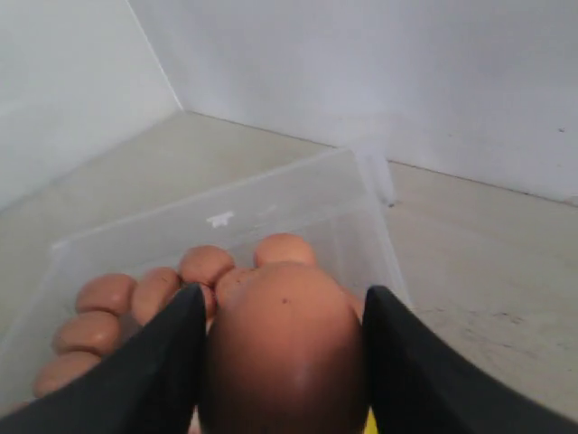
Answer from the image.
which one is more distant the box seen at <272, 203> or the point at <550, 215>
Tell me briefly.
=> The box seen at <272, 203> is more distant.
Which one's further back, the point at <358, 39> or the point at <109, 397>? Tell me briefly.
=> It would be the point at <358, 39>.
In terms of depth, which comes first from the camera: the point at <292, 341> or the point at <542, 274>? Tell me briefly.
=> Looks like the point at <292, 341>.
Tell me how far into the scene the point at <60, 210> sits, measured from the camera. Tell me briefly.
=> Around 75 centimetres.
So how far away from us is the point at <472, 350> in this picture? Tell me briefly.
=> Close to 28 centimetres.
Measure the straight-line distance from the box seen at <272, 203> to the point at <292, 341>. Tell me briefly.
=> Around 36 centimetres, point to point.
